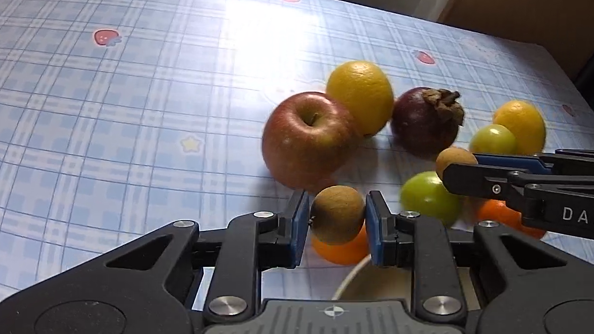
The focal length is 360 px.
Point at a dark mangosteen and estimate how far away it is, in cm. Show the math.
Position in the image: (425, 120)
Edges: (420, 157), (433, 88)
Size in the image = √((433 - 420)² + (157 - 88)²) = 70 px
Actual size ≈ 5.7 cm
Depth = focal length · actual size / size in the image = 360 · 5.7 / 70 = 29.3 cm
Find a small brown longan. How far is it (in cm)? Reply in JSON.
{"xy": [338, 213], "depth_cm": 13.3}
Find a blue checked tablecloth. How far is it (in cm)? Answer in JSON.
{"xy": [99, 93], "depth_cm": 23.1}
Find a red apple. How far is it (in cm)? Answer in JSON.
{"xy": [308, 140], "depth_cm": 20.9}
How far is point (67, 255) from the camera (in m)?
0.15
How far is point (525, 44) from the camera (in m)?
0.59
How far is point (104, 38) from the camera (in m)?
0.27
